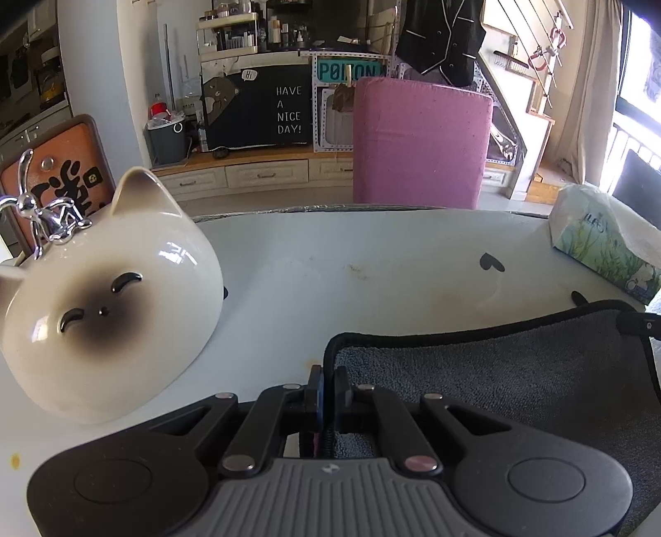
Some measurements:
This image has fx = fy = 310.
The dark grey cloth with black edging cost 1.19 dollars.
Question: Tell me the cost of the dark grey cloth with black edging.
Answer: 1.19 dollars

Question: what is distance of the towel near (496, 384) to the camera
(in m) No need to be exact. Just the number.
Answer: 0.17

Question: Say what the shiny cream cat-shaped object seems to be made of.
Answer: glazed ceramic

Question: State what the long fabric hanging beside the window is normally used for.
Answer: It is used to cover the window and block out light.

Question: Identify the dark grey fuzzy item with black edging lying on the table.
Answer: a cloth or towel

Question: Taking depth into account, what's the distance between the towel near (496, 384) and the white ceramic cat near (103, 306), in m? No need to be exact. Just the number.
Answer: 0.22

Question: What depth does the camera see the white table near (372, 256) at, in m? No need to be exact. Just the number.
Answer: 0.26

